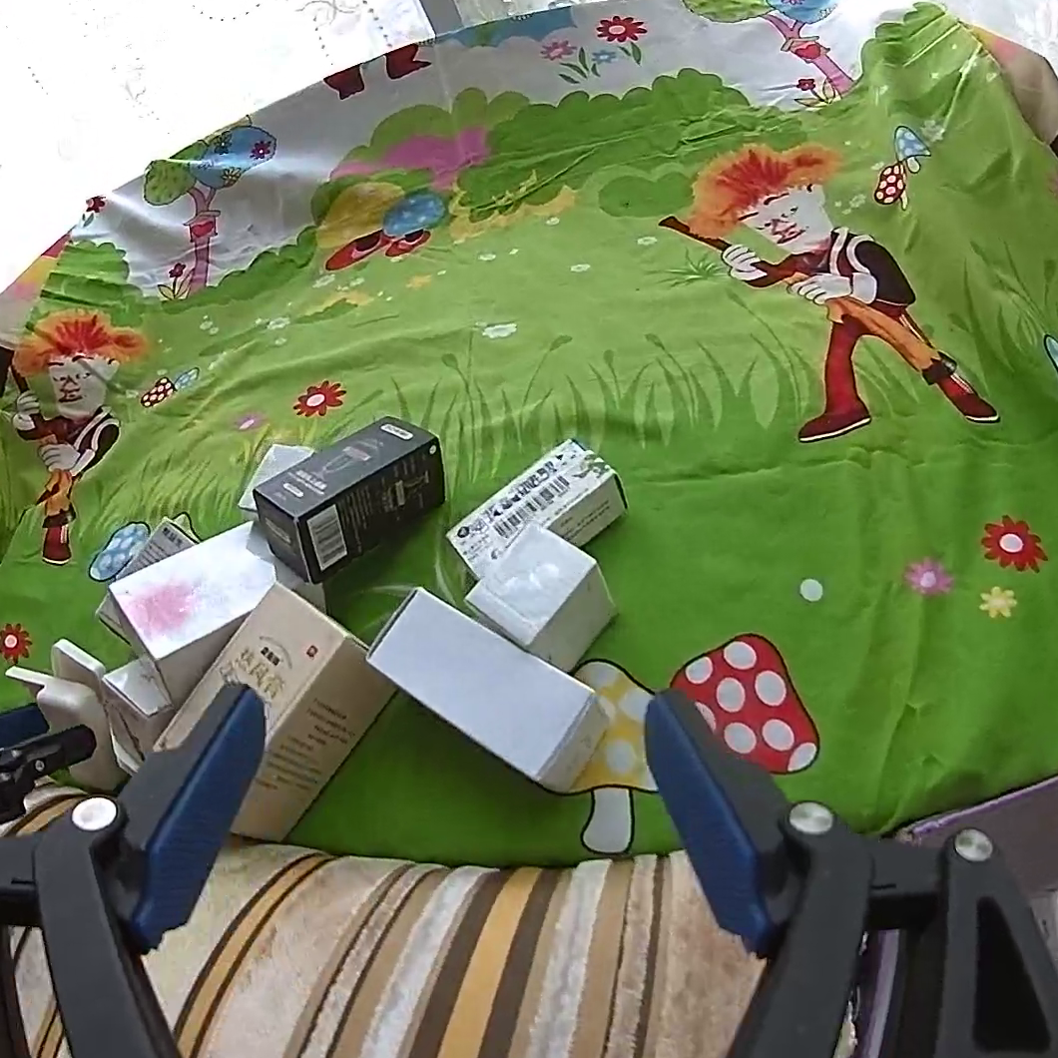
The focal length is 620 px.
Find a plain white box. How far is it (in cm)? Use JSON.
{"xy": [488, 695], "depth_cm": 20.4}
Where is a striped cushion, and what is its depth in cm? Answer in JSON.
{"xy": [448, 984], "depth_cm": 13.9}
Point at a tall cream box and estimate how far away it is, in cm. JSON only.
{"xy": [288, 715], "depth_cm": 21.6}
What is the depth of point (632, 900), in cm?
15.5
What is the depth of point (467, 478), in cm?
31.2
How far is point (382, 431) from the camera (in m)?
0.295
